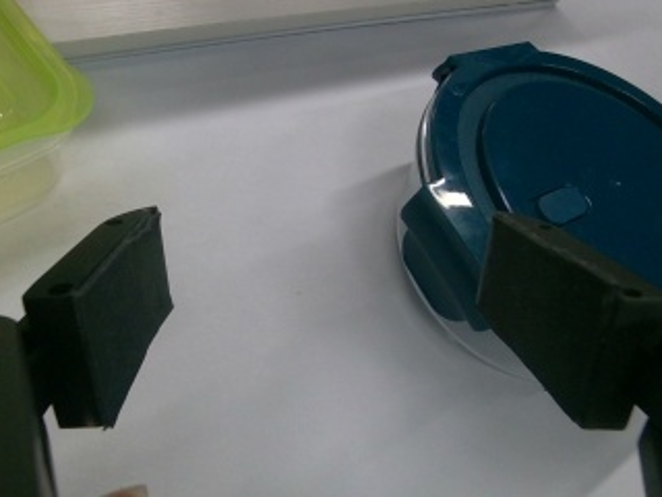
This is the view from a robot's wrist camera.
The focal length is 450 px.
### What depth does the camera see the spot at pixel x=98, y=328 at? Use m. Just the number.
0.07

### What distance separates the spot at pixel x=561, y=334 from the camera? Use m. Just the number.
0.09

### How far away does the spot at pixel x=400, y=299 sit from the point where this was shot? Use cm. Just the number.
21

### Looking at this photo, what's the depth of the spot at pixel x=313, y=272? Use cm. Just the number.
20

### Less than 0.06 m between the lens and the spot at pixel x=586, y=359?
no

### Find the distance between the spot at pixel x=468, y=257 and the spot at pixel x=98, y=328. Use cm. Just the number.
11

